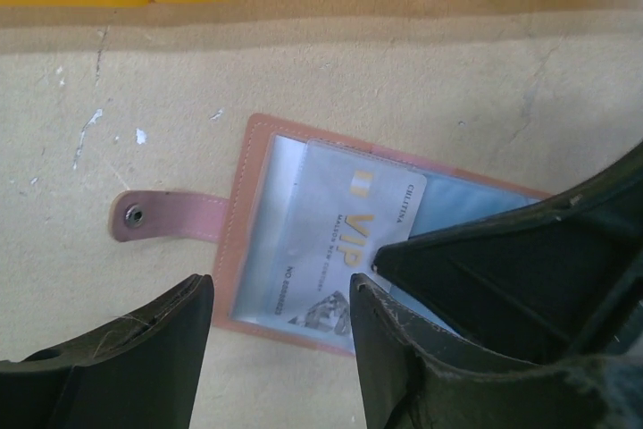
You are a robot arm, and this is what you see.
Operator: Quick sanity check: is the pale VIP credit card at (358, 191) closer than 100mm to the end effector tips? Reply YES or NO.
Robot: YES
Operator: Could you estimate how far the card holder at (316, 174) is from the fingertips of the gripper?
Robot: 6.0cm
